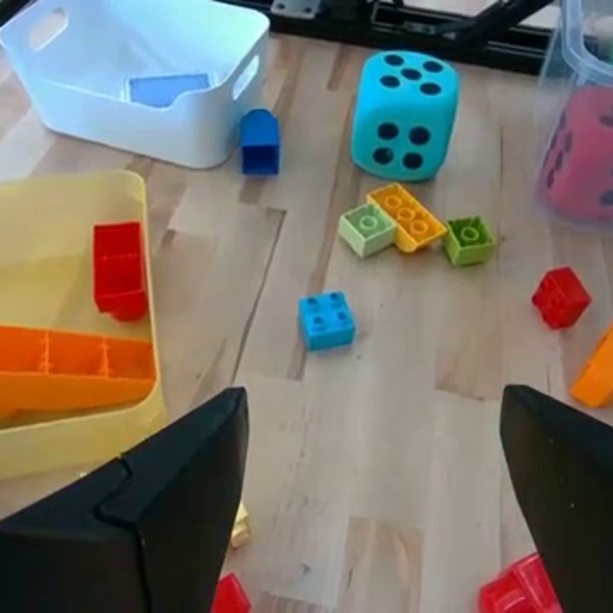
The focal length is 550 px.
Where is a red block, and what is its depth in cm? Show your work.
Pixel: (561, 298)
Edge pixels: (545, 276), (575, 321)
Apparent span = √((575 - 545)² + (321 - 276)²) = 54 px
Actual span ≈ 3.9 cm
Distance = focal length × actual span / apparent span = 550 × 3.9 / 54 = 39.7 cm
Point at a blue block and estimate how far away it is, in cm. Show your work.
Pixel: (327, 322)
Edge pixels: (300, 326), (352, 315)
Apparent span = √((352 - 300)² + (326 - 315)²) = 53 px
Actual span ≈ 3.6 cm
Distance = focal length × actual span / apparent span = 550 × 3.6 / 53 = 37.4 cm
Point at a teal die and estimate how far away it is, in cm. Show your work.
Pixel: (406, 104)
Edge pixels: (357, 108), (451, 124)
Apparent span = √((451 - 357)² + (124 - 108)²) = 95 px
Actual span ≈ 7.7 cm
Distance = focal length × actual span / apparent span = 550 × 7.7 / 95 = 44.6 cm
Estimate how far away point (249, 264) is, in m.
0.422
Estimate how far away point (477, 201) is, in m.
0.486
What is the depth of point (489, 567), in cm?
30.6
